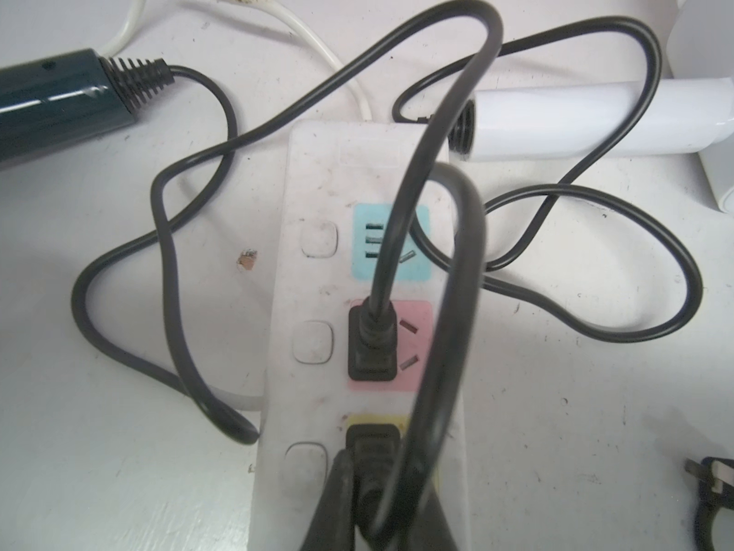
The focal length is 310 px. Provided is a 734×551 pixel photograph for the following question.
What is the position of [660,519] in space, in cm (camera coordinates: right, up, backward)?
(13.1, -10.2, -13.6)

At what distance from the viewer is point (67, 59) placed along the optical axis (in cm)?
15.5

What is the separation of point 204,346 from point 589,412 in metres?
0.190

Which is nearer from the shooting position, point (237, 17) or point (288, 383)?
point (288, 383)

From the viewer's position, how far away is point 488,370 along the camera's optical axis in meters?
0.153

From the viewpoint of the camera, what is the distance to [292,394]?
4.56 inches

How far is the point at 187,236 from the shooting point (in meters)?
0.167

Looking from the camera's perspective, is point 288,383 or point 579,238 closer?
point 288,383

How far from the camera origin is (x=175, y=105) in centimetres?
19.3

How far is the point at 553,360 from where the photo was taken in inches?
6.10

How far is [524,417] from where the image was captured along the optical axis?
14.7 centimetres

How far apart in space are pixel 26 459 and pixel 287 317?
0.446 ft

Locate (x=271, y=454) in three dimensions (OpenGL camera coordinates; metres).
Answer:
(-0.035, -0.061, -0.109)

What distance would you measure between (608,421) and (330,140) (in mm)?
183

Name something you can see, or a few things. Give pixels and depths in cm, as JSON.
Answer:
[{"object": "black plastic plug", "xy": [373, 435], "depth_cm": 9.5}]

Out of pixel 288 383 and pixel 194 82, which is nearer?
pixel 288 383

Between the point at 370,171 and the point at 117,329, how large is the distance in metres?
0.146

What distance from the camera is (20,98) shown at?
152 mm
